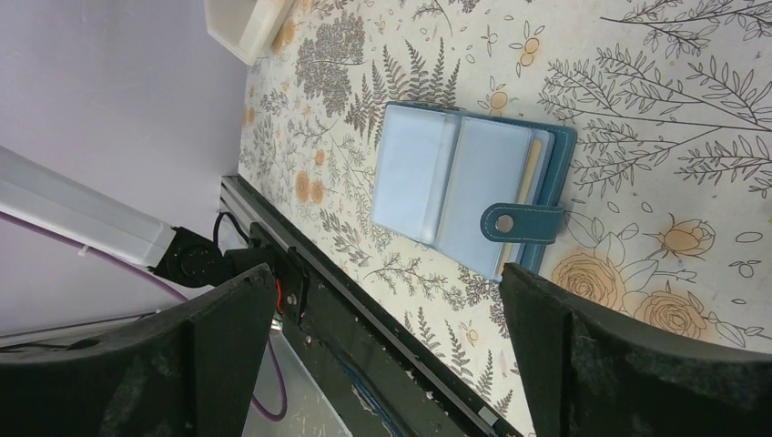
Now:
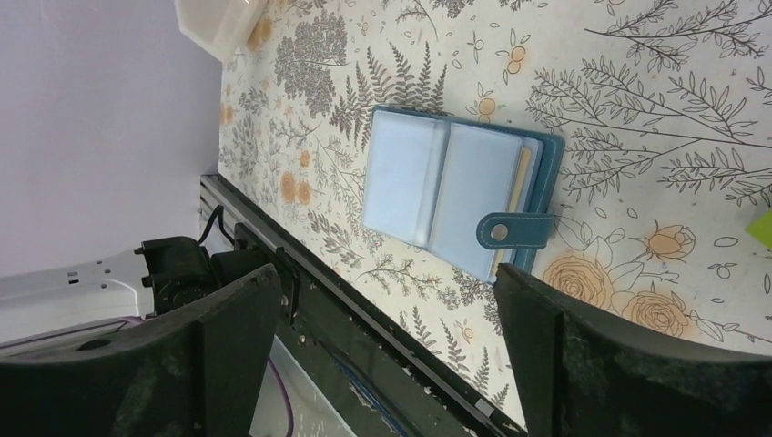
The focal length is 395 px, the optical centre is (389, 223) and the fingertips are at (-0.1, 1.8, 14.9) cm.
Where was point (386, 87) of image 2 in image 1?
[400, 84]
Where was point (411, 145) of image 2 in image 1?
[422, 140]
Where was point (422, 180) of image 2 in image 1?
[431, 176]
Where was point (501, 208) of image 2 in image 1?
[508, 201]
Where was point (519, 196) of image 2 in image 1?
[528, 190]
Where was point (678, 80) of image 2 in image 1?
[698, 66]
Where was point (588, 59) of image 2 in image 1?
[603, 48]
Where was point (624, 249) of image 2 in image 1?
[637, 246]
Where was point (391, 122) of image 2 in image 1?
[402, 117]
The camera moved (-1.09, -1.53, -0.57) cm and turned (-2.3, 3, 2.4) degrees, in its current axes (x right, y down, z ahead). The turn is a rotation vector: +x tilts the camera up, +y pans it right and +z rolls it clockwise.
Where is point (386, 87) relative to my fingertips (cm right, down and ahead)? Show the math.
In image 1: (400, 84)
Lens distortion: small
Without the rotation = (400, 84) rotated by (2.3, -3, -2.4) degrees = (373, 66)
Disparity in y = 66 - 87 = -21 px
Pixels from centre = 66 - 223 = -157 px
Depth = (focal length × move down - pixels from centre × move ahead) / disparity = (395 × (-1.53) - (-157) × (-0.57)) / (-21) = (-604.35 - 89.49) / (-21) = -693.84 / (-21) = 33.0 cm
Right of the camera = (x - centre x) × depth / focal length = (386 - 389) × 33.0 / 395 = -0.3 cm
Down from the camera = (y - centre y) × depth / focal length = (87 - 223) × 33.0 / 395 = -11.4 cm
From the fingertips = (right, down, depth) - fingertips = (-0.3, -11.4, 33.0) - (-0.1, 1.8, 14.9) = (-0.2, -13.2, 18.1) cm
Would closing now pinch that exact spot? no
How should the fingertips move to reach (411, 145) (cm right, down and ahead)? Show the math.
In image 1: (422, 140)
Lens distortion: small
Without the rotation = (422, 140) rotated by (2.3, -3, -2.4) degrees = (398, 123)
Disparity in y = 123 - 145 = -22 px
Pixels from centre = 123 - 223 = -100 px
Depth = (focal length × move down - pixels from centre × move ahead) / disparity = (395 × (-1.53) - (-100) × (-0.57)) / (-22) = (-604.35 - 57) / (-22) = -661.35 / (-22) = 30.1 cm
Right of the camera = (x - centre x) × depth / focal length = (411 - 389) × 30.1 / 395 = 1.7 cm
Down from the camera = (y - centre y) × depth / focal length = (145 - 223) × 30.1 / 395 = -5.9 cm
From the fingertips = (right, down, depth) - fingertips = (1.7, -5.9, 30.1) - (-0.1, 1.8, 14.9) = (1.8, -7.7, 15.2) cm
Would closing now pinch that exact spot? no
